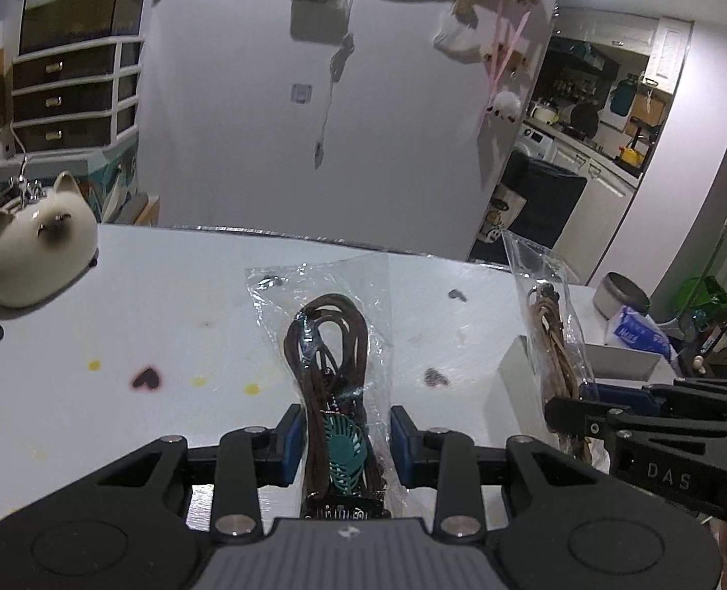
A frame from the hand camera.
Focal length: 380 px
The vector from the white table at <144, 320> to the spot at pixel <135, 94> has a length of 0.864 meters.
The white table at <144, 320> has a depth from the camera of 0.363 meters.
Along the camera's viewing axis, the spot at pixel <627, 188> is 1.702 meters out.
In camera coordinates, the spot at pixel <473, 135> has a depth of 1.079 meters.
